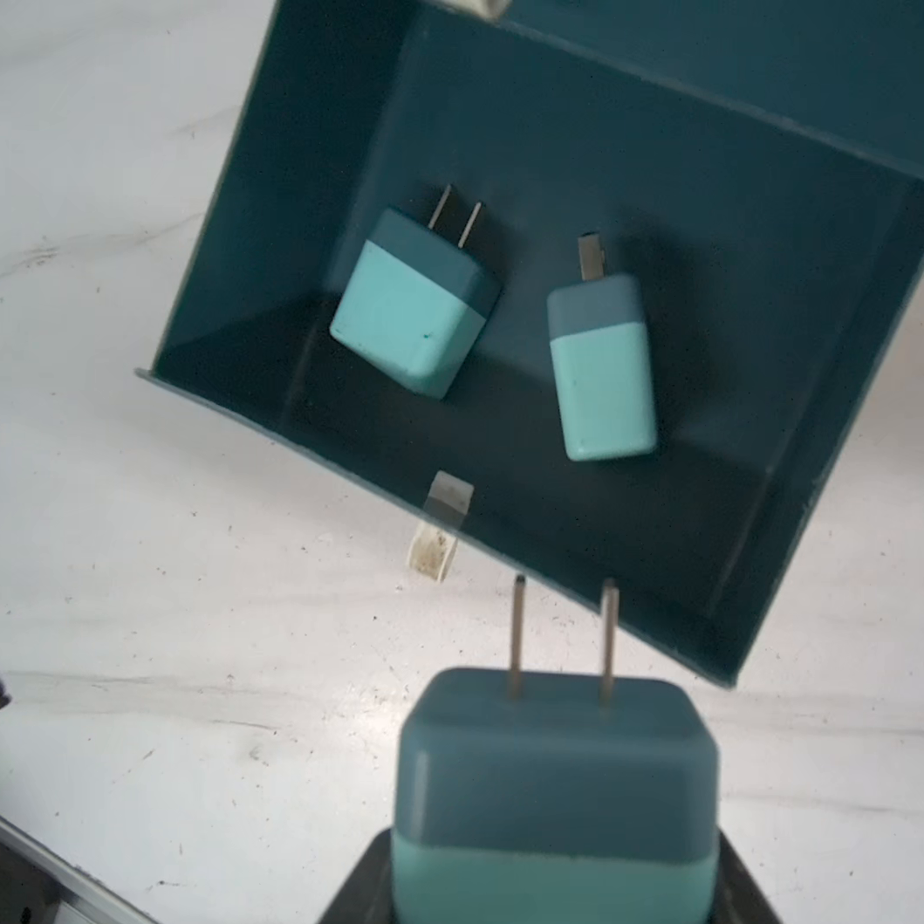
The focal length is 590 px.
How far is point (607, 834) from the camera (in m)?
0.071
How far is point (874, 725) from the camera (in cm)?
25.4
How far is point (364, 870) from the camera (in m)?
0.080
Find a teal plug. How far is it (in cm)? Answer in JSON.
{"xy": [555, 852], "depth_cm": 7.1}
